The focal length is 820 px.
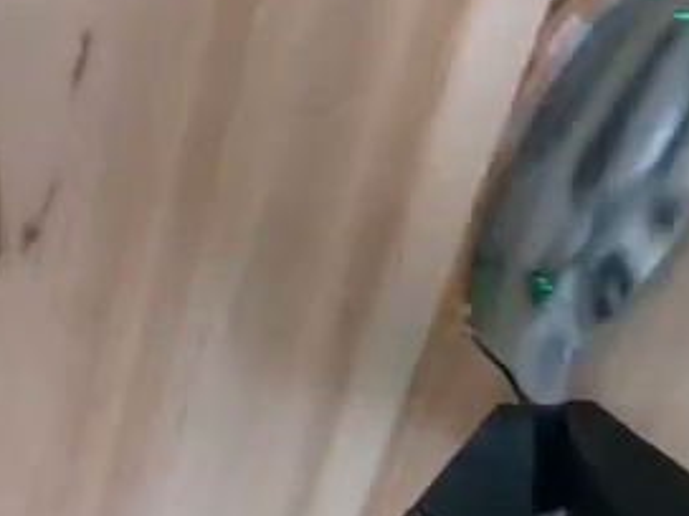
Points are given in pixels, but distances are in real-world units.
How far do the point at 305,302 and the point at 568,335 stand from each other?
0.103ft

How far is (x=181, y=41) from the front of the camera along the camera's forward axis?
8.9cm

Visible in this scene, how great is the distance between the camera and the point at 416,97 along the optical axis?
0.297ft

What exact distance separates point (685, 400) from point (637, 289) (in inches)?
0.74

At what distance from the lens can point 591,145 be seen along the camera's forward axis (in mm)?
86

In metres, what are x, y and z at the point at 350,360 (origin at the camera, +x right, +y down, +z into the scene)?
(0.001, 0.013, 0.101)

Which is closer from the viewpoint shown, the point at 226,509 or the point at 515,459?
the point at 515,459

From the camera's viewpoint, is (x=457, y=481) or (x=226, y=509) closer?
(x=457, y=481)

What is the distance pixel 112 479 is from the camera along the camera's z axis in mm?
107

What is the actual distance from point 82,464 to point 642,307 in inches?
2.84

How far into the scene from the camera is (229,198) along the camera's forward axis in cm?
9.4

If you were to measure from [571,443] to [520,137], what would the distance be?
3.5cm

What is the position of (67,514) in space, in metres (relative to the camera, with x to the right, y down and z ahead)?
(-0.034, 0.033, 0.108)

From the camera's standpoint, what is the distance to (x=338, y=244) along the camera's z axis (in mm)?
96

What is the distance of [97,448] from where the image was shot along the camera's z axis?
0.105 metres

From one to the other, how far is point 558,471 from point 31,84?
7.1 centimetres

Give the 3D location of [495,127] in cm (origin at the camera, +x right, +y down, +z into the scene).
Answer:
(1.7, -1.5, 9.2)

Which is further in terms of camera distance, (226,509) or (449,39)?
(226,509)

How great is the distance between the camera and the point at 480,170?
93 mm

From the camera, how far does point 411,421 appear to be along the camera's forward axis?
10.4 cm

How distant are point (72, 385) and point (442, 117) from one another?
5.4 cm
